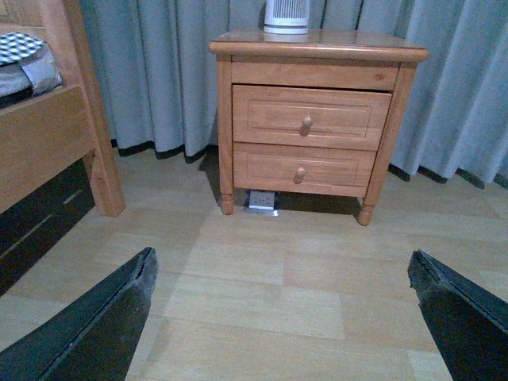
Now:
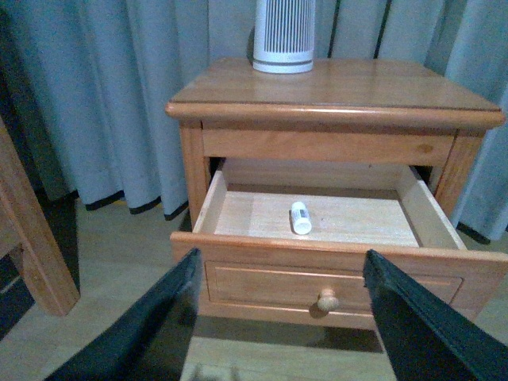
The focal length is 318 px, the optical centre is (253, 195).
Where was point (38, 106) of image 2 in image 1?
hidden
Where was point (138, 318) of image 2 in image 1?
on the gripper
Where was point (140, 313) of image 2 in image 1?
on the gripper
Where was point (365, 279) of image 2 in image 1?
on the gripper
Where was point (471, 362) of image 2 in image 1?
on the gripper
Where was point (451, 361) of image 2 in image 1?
on the gripper
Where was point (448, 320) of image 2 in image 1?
on the gripper
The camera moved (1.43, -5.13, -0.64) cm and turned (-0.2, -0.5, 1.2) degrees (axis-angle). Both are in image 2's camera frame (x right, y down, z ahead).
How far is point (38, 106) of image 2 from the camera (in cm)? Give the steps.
In image 1: hidden, so can't triangulate
Depth ~ 88.3 cm
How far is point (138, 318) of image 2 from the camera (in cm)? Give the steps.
In image 1: it moves with the camera, so can't triangulate
Depth ~ 6.9 cm
